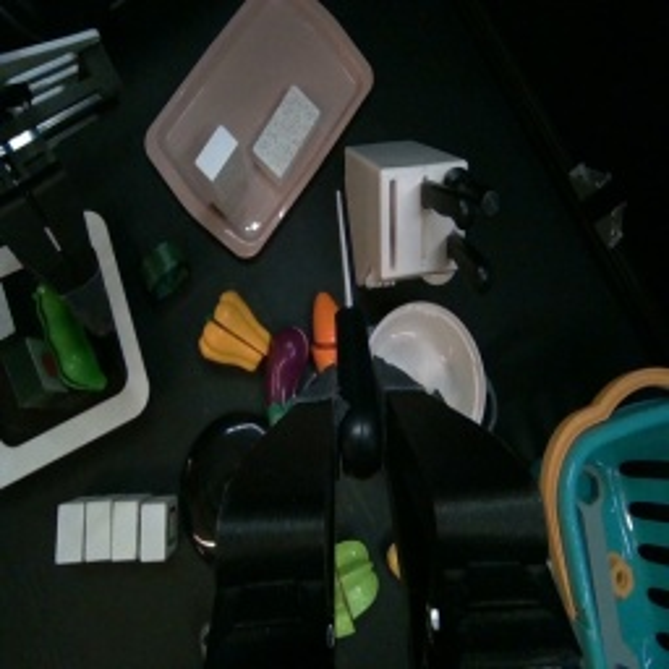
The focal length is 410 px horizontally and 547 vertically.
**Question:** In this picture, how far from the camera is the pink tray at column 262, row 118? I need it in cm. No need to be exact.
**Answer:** It's roughly 44 cm from the lens.

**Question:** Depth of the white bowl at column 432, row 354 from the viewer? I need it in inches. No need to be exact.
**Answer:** The white bowl at column 432, row 354 sits about 17 in away.

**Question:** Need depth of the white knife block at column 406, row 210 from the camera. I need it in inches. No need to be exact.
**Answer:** Approximately 13 in.

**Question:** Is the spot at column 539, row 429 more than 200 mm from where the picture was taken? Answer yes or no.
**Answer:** Yes

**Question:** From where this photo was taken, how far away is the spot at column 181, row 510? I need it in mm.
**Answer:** 390 mm or so.

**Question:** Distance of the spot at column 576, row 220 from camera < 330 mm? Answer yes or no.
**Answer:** No

